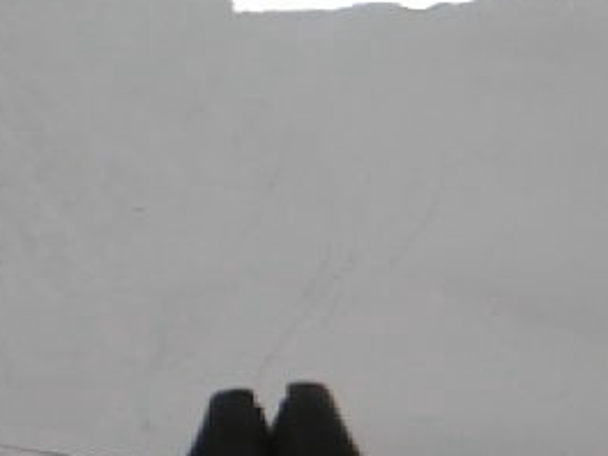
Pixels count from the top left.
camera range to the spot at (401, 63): 12 in.
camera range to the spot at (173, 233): 12 in.
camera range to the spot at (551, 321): 11 in.
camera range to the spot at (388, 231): 12 in.
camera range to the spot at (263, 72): 12 in.
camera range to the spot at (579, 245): 11 in.
